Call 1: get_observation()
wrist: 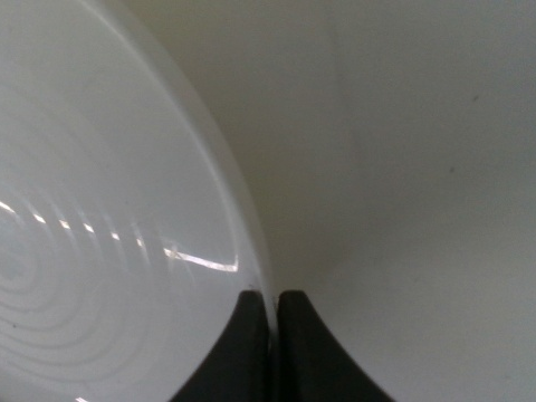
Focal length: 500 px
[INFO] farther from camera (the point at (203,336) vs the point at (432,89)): The point at (203,336).
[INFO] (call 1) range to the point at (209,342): 0.091 metres.
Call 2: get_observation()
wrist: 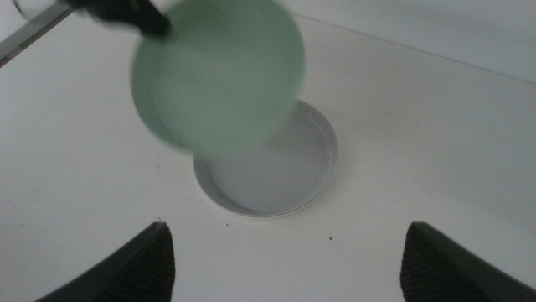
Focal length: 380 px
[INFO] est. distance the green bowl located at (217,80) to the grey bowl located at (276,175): 0.143 metres.
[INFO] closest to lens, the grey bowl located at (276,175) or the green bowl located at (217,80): The green bowl.
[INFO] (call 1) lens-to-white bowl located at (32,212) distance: 0.137 metres.
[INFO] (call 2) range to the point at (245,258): 0.426 metres.
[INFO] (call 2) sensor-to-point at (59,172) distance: 0.517 metres.
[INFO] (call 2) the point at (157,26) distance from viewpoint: 0.391 metres.
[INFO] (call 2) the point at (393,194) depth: 0.454 metres.
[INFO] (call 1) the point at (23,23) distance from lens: 0.120 metres.
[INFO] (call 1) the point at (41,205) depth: 0.135 metres.
